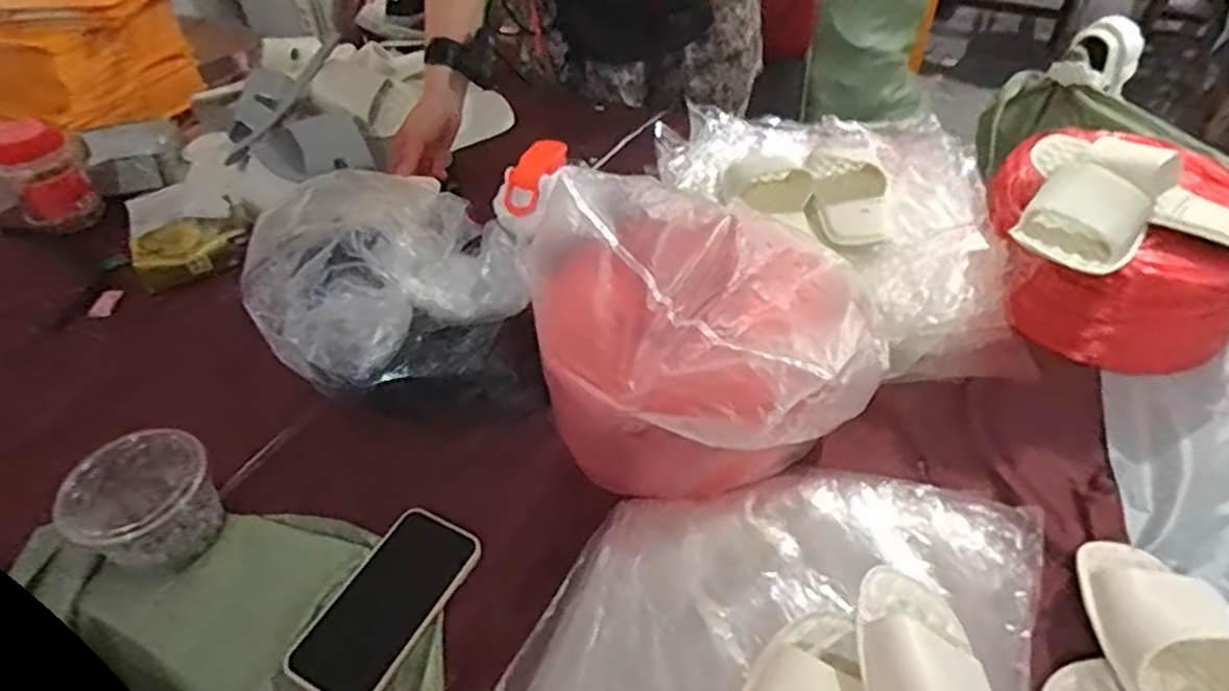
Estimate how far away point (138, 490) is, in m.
0.590
